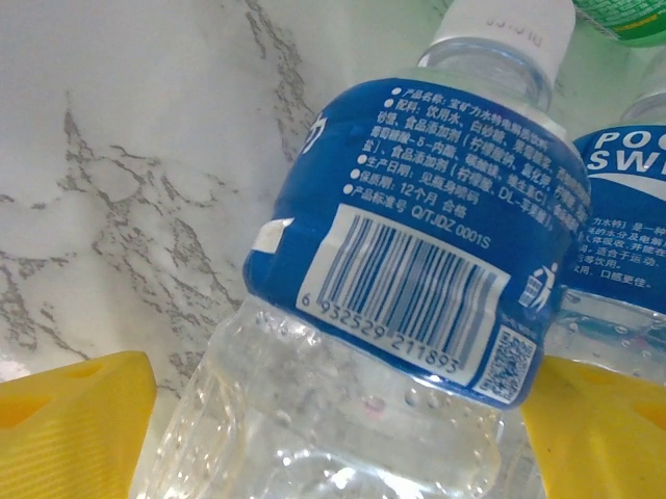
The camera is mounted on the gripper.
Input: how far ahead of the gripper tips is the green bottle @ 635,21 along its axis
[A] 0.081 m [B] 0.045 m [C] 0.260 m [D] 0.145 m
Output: A
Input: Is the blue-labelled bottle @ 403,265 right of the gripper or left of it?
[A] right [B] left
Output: A
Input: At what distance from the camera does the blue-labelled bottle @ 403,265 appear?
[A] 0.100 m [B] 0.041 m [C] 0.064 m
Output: C
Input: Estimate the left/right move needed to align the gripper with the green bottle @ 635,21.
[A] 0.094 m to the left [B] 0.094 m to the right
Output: B
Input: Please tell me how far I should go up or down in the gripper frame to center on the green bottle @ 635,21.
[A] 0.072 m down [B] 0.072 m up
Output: B
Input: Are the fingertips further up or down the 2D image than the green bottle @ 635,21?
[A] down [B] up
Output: A
